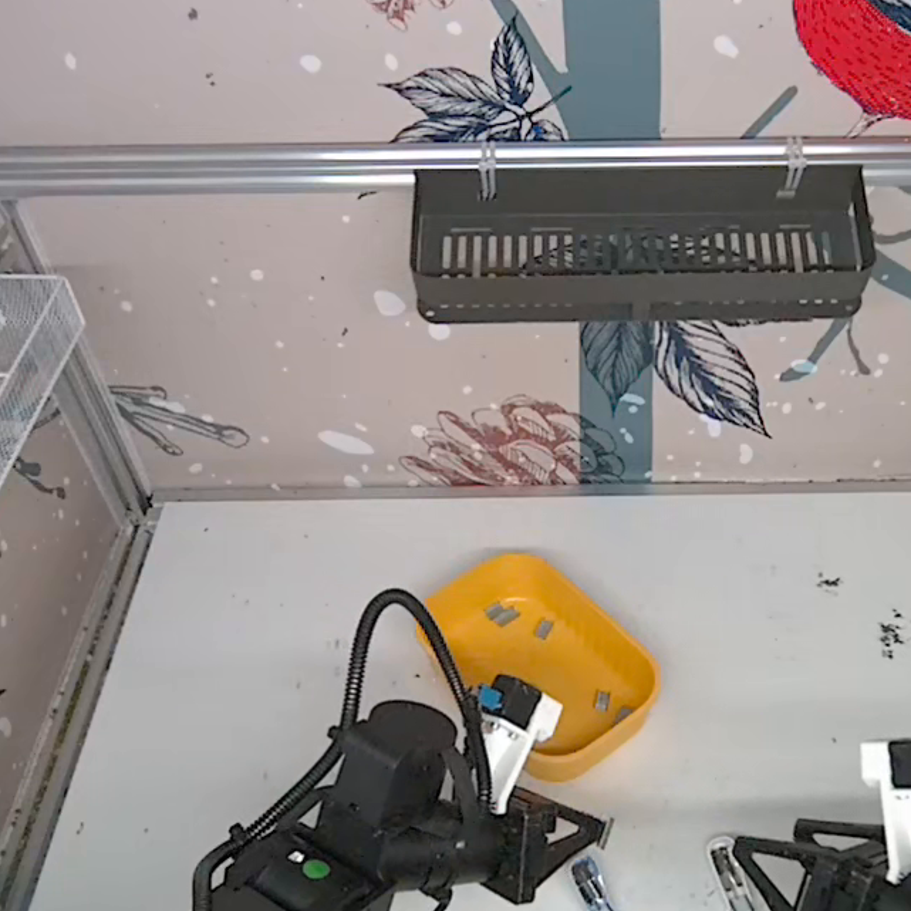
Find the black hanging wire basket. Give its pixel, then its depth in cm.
(576, 248), 107.4 cm
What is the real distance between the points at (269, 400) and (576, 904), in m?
0.665
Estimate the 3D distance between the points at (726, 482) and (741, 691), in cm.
32.0
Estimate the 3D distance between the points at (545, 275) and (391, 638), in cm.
41.6
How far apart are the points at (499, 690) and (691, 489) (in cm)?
60.7
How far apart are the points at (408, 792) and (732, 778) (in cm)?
44.1
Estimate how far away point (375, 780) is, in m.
0.621
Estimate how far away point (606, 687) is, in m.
1.056
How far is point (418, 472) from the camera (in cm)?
126.4
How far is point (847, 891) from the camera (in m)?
0.659
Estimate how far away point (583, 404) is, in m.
1.196
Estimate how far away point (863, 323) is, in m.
1.113
